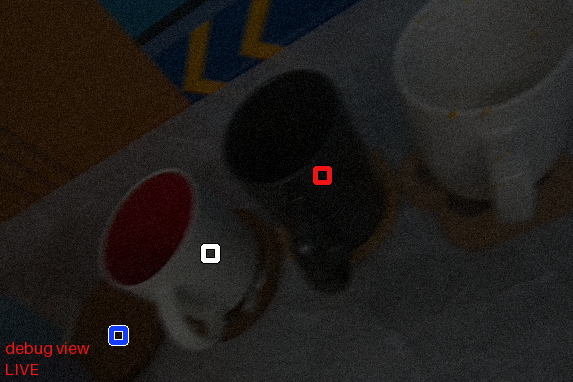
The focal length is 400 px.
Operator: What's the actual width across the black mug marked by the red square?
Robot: 3 inches
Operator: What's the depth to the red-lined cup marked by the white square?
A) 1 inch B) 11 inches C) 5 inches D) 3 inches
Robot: B
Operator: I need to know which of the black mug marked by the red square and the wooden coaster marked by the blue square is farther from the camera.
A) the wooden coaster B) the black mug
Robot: A
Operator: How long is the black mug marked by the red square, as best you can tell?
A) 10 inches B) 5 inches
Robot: B
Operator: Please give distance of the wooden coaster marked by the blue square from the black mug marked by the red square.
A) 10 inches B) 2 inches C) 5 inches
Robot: A
